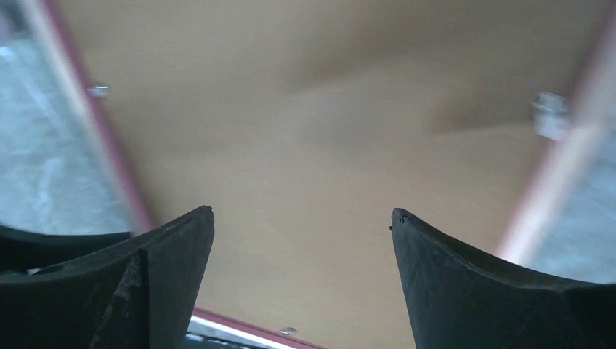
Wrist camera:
**Question:** the depth at the spot at pixel <495, 184> (cm)? Tell me briefly.
**Answer:** Maybe 19.7 cm.

**Question:** the depth at the spot at pixel <59, 211> (cm)? Tell me briefly.
**Answer:** Maybe 38.8 cm.

**Question:** the depth at the spot at pixel <578, 168> (cm)? Tell me briefly.
**Answer:** Maybe 17.7 cm.

**Question:** the depth at the spot at pixel <230, 289> (cm)? Tell me briefly.
**Answer:** Maybe 36.8 cm.

**Question:** the depth at the spot at pixel <595, 72> (cm)? Tell me briefly.
**Answer:** Maybe 14.9 cm.

**Question:** the depth at the spot at pixel <297, 201> (cm)? Tell me briefly.
**Answer:** Maybe 25.6 cm.

